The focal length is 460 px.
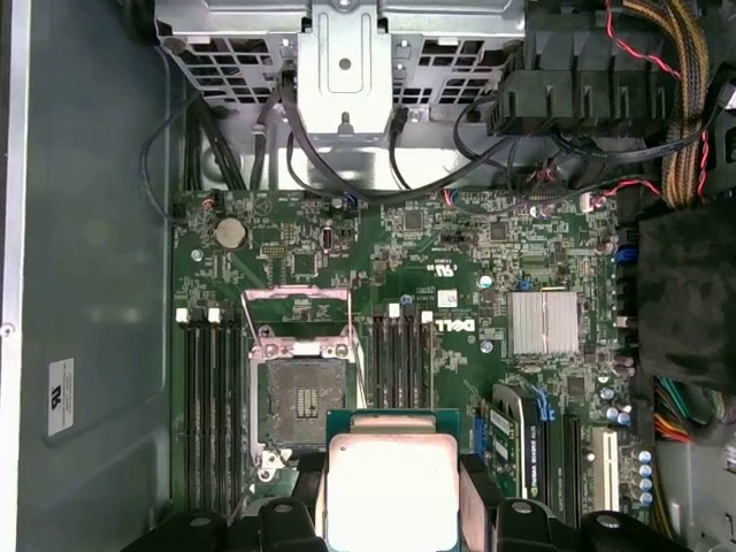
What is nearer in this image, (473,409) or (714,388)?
(714,388)

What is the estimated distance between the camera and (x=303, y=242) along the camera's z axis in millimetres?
309

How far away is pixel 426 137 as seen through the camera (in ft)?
1.074

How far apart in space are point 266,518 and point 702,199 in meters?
0.270

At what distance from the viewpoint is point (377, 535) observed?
14.5 centimetres

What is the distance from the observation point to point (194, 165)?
32.3cm

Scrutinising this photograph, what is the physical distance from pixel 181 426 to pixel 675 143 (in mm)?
332

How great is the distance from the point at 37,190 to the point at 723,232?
0.312 m

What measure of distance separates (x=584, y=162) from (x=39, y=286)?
0.327m

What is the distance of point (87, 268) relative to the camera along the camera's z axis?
215mm

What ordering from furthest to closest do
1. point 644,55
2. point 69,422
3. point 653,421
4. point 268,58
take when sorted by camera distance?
point 653,421, point 268,58, point 644,55, point 69,422

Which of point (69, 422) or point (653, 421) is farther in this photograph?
point (653, 421)

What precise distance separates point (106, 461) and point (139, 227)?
13.0 cm

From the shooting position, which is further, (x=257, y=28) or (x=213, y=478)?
(x=213, y=478)

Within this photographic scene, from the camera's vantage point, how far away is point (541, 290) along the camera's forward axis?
308 millimetres

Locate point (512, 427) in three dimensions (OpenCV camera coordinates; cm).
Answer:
(7.7, 7.7, 24.0)

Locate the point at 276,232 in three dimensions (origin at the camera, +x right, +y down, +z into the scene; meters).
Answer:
(-0.060, -0.032, 0.309)

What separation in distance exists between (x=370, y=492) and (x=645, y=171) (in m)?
0.270

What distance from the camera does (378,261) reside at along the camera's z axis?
12.15 inches

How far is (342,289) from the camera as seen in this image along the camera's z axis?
0.307m

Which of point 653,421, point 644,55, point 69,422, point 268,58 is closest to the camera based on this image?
point 69,422

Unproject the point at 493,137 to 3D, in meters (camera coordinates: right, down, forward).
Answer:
(0.093, -0.104, 0.330)

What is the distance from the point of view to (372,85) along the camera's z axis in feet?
0.758
